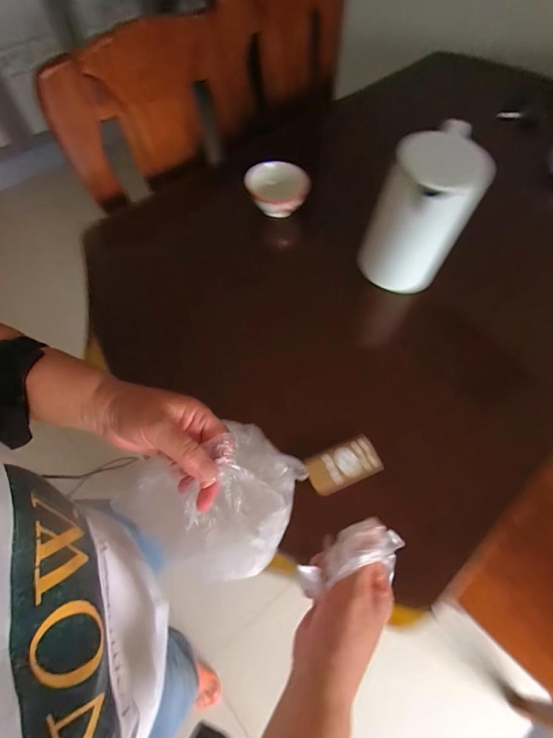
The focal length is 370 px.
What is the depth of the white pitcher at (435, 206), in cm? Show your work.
Edges: (469, 124), (372, 283)
Physical span: about 32.4 cm
Span in pixels = sqrt((469 - 372)^2 + (283 - 124)^2) = 186 px
Distance from the camera = focal length * physical span / span in pixels = 370 * 32.4 / 186 = 64.5 cm
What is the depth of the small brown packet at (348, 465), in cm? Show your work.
Edges: (309, 481), (376, 451)
Physical span: about 11.0 cm
Span in pixels = sqrt((376 - 309)^2 + (481 - 451)^2) = 73 px
Distance from the camera = focal length * physical span / span in pixels = 370 * 11.0 / 73 = 55.8 cm
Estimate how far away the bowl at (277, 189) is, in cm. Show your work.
Edges: (243, 183), (311, 183)
Physical span: about 14.8 cm
Span in pixels = 311 - 243 = 68 px
Distance from the camera = focal length * physical span / span in pixels = 370 * 14.8 / 68 = 80.5 cm
